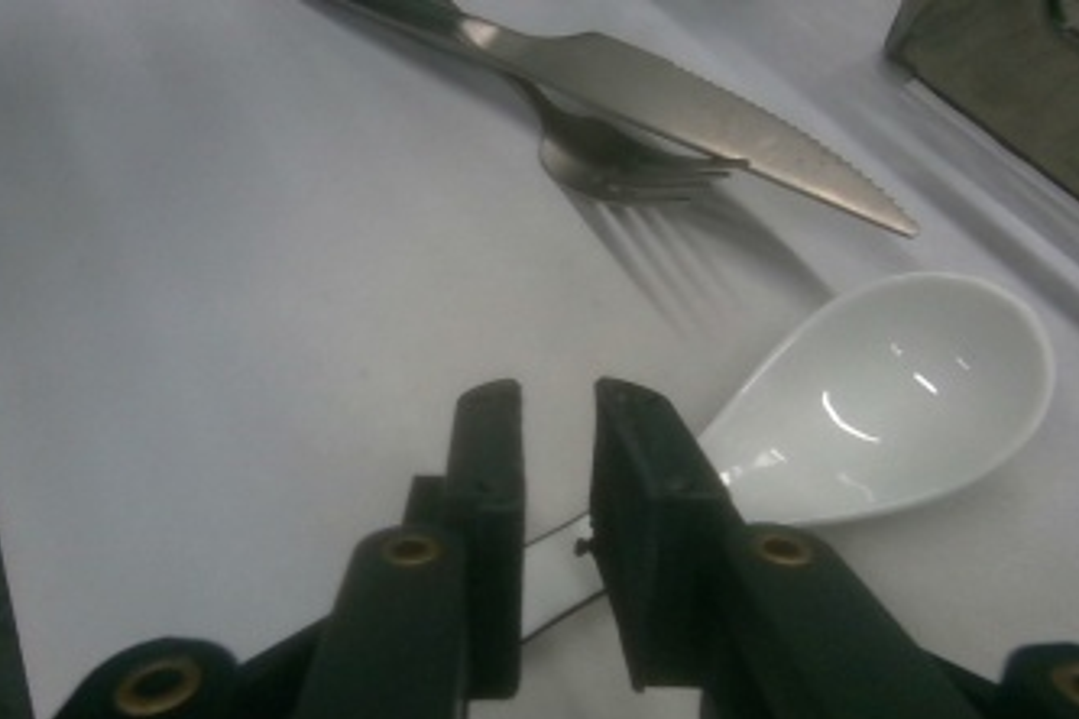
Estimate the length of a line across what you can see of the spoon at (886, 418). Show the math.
Physical size ≈ 4.1 cm
Endpoints: (829, 305), (927, 499)
Size in pixels = √((927 − 829)² + (499 − 305)²) = 217 px
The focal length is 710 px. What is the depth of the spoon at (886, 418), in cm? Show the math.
Depth = focal length × physical size ÷ size in pixels = 710 × 4.1 ÷ 217 = 13.4 cm
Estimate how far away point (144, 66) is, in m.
0.220
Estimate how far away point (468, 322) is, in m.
0.167
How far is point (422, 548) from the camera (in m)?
0.070
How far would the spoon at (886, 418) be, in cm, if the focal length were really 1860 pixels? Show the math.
Depth = focal length × physical size ÷ size in pixels = 1860 × 4.1 ÷ 217 = 35.1 cm
